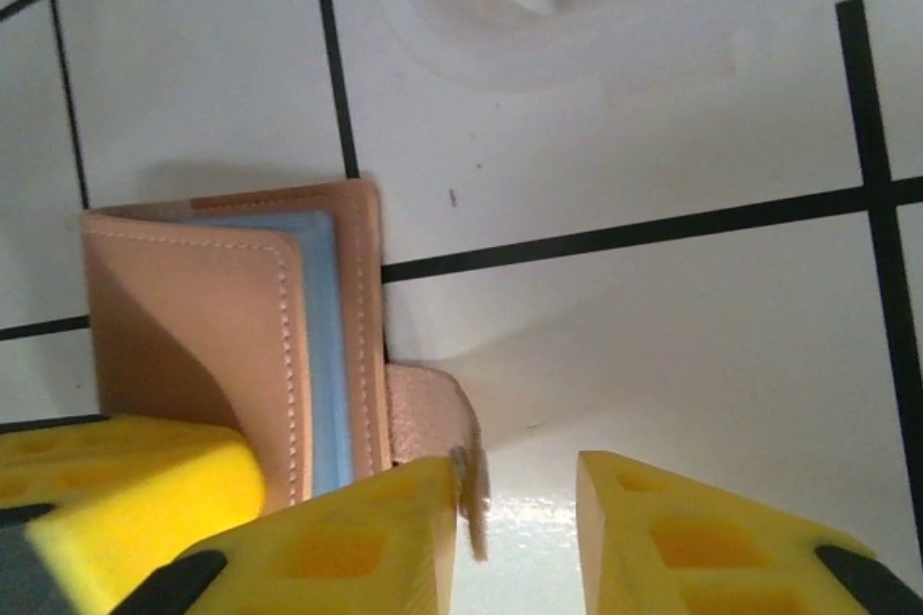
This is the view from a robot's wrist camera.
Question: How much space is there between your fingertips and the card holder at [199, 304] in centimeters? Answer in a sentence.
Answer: The card holder at [199, 304] is 8 centimeters away.

